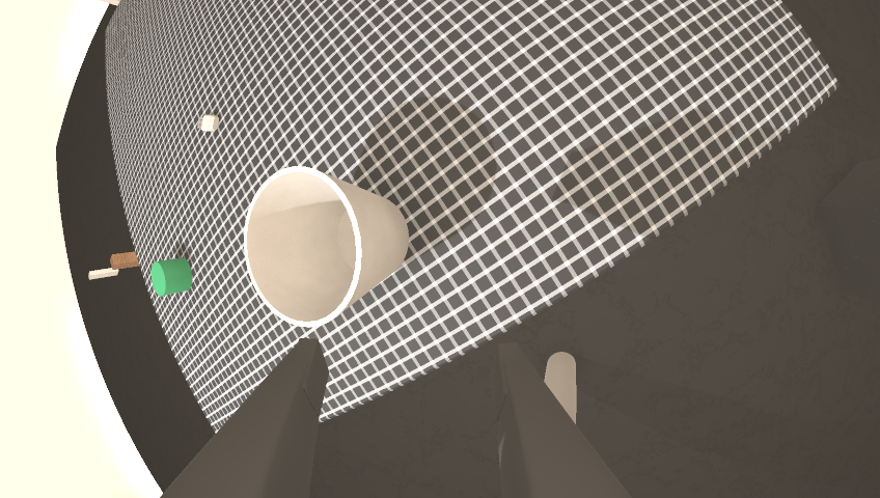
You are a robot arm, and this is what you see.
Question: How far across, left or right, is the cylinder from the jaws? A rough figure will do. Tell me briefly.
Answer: 11 inches to the left, more or less.

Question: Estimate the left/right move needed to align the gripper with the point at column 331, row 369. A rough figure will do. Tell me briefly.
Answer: Just about 3 inches to the left.

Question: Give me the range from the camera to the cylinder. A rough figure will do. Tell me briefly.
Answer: 12 inches from the camera.

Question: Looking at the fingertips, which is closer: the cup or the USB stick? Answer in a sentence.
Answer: Closer one's the cup.

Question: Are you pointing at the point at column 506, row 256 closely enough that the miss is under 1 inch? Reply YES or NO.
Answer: NO

